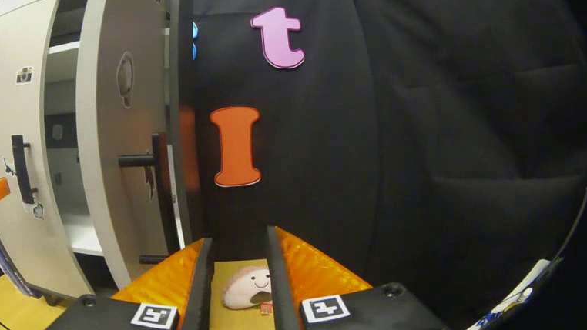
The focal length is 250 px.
which is nearer, the point at (389, 184) or the point at (88, 223)
point at (88, 223)
Need depth of the point at (426, 48) from the camera. Give it in cm. Leave out the unit.
23.0
Need depth of the point at (303, 61) from the camera. Give it in cm. Leave out the unit.
27.3
Please tell me the depth of the point at (374, 162) as seen from the camera. Give it in cm. Leave out the unit.
31.6
